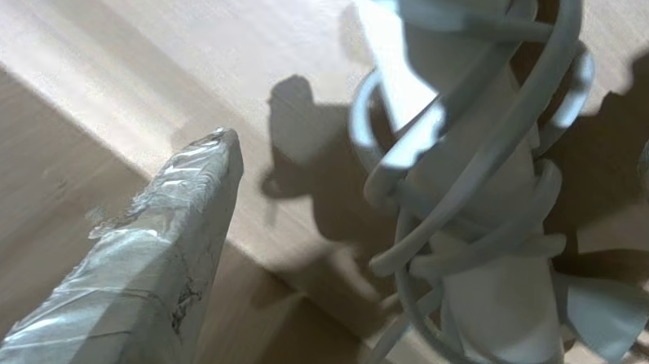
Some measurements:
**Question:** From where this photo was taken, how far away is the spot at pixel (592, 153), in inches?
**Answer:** 6.4 in

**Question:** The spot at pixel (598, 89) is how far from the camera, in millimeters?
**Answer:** 153 mm

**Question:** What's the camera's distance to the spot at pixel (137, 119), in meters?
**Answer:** 0.200 m

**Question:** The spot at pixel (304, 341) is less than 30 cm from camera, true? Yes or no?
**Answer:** yes

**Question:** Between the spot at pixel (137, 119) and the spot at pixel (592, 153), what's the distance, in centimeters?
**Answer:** 16.0 cm

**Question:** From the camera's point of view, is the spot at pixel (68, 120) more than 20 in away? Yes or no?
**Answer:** no

